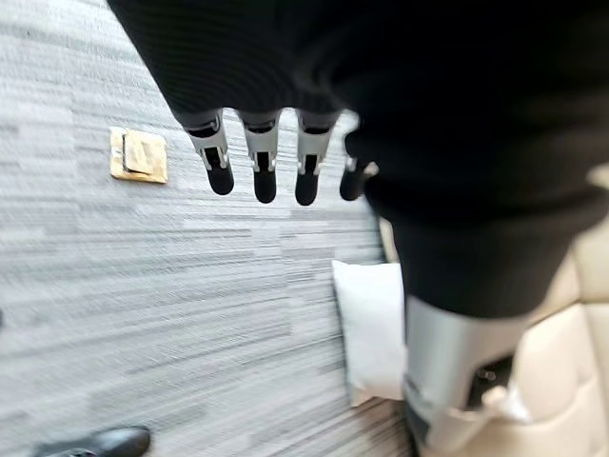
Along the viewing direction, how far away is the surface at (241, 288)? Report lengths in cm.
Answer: 72.8 centimeters, roughly.
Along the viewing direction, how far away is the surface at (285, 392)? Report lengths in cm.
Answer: 75.5 centimeters, roughly.
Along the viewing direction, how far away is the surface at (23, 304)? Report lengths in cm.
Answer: 49.5 centimeters, roughly.
